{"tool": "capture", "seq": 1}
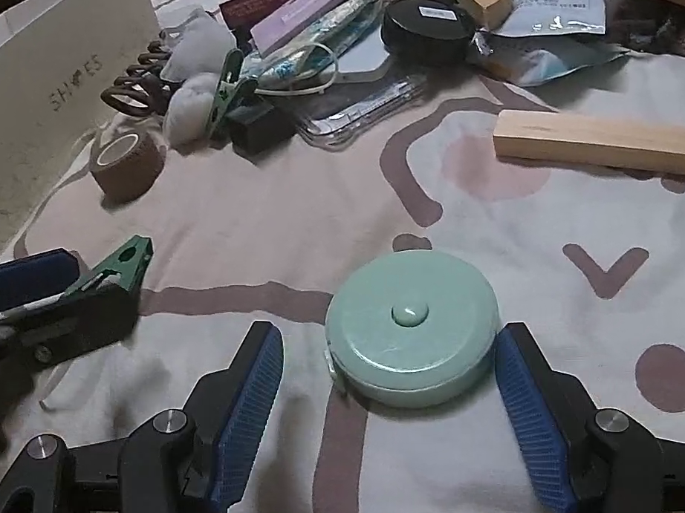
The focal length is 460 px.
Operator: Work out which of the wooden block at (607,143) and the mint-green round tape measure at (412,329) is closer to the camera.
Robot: the mint-green round tape measure
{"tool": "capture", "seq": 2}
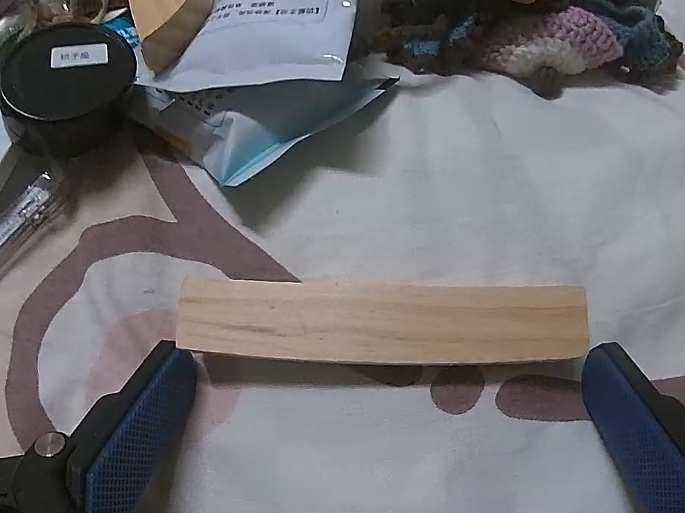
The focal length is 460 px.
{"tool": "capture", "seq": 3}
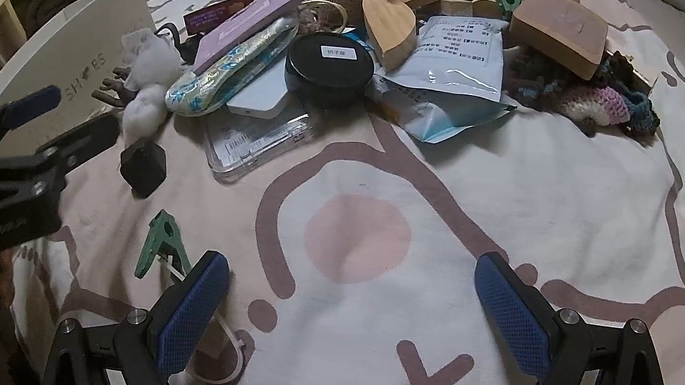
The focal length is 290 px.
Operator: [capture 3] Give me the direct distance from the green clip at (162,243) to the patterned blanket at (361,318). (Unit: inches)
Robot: about 3.6 inches
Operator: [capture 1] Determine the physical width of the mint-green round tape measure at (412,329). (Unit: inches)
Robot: about 1.9 inches
